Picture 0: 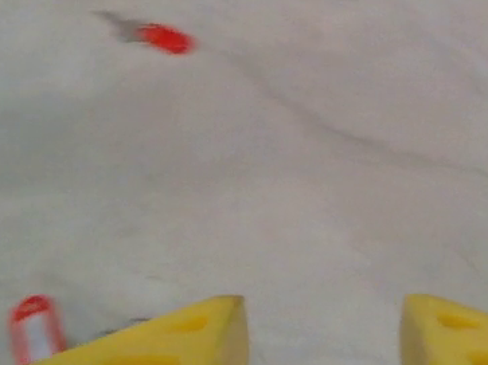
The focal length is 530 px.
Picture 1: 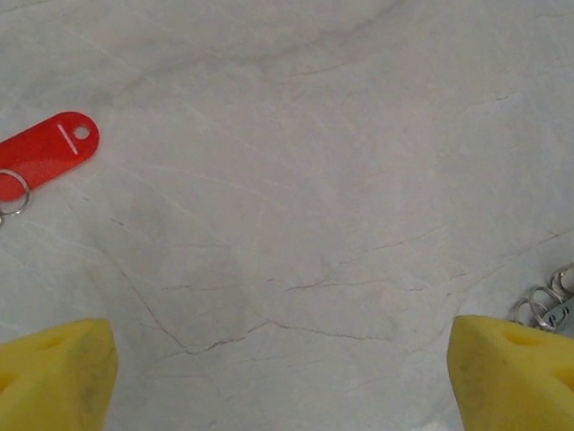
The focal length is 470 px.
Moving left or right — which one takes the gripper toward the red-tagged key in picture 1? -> Left
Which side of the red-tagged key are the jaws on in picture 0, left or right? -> Right
